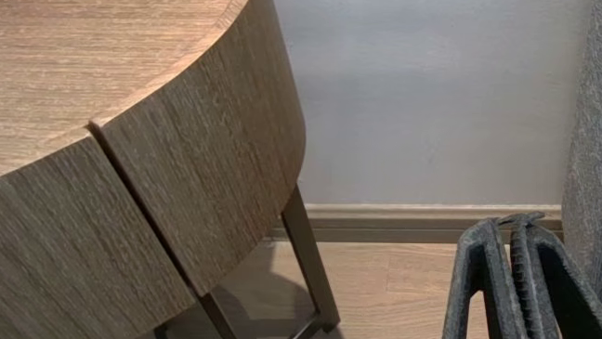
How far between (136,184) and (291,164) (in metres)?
0.139

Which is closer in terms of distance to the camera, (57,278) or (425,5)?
(57,278)

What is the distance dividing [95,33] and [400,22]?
0.425m

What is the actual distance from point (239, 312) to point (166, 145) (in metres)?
0.667

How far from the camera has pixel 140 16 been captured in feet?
1.422

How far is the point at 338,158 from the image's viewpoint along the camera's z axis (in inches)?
38.04

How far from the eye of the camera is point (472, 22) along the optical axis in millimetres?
722

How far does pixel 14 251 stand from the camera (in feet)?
1.125

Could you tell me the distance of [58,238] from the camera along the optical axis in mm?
351

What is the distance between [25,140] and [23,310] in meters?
0.099

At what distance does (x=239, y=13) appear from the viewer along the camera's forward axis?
1.306 ft

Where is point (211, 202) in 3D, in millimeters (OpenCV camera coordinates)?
(-57, 23, 412)

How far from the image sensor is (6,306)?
14.28 inches

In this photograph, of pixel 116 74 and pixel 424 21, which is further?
pixel 424 21

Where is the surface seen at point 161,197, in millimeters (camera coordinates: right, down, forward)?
(-81, 18, 379)

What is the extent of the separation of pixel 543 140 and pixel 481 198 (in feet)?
0.532

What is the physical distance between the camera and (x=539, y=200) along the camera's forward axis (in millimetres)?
914

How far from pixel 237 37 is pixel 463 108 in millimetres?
500

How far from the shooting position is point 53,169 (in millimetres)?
330

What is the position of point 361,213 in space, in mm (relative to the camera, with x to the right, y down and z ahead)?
(108, 76, 1035)

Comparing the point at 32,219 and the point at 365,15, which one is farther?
the point at 365,15
